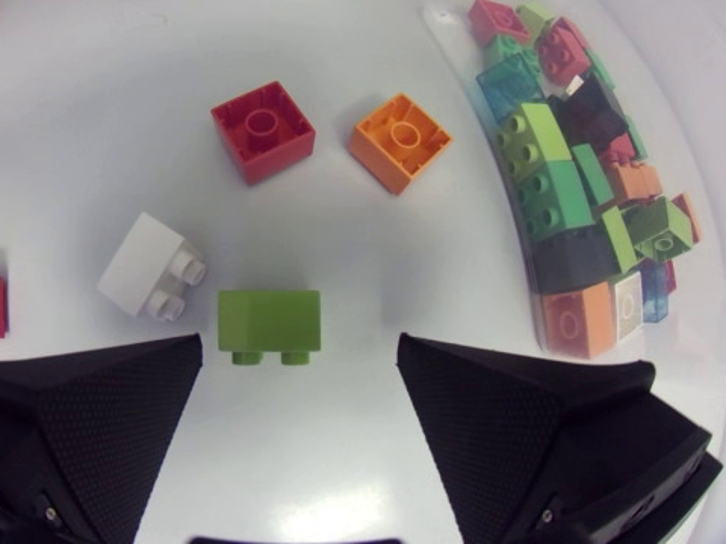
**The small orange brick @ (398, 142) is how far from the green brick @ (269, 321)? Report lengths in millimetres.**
87 mm

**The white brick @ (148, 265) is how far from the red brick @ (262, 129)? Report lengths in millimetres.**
73 mm

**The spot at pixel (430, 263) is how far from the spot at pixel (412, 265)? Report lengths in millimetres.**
9 mm

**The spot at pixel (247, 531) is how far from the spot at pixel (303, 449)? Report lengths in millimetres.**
49 mm

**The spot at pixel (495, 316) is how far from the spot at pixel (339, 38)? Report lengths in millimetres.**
170 mm

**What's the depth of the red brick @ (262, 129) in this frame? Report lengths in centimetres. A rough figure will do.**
13 cm

